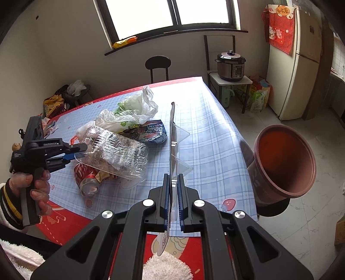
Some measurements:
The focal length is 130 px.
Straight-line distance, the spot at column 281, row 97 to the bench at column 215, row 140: 56.8 inches.
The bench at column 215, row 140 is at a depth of 12.7 inches.
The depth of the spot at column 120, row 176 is 11.2 inches.
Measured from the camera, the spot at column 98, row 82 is 50.3 inches away.
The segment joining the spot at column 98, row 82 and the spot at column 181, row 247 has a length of 65.8 inches.
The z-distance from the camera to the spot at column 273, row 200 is 12.0 inches.
